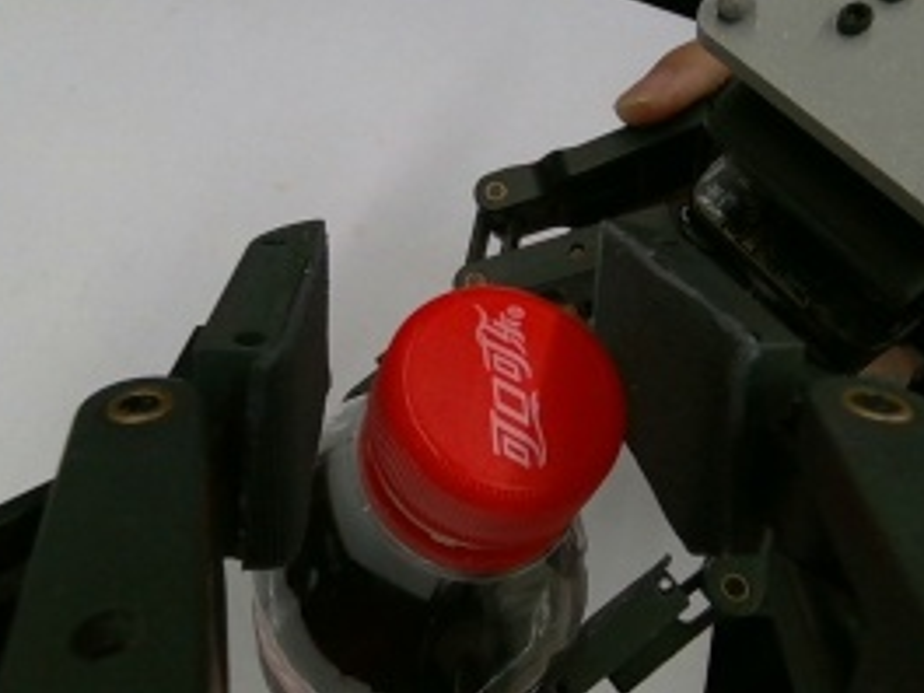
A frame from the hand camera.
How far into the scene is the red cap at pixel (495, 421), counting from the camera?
8.6 cm
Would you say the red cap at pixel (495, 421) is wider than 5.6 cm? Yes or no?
no
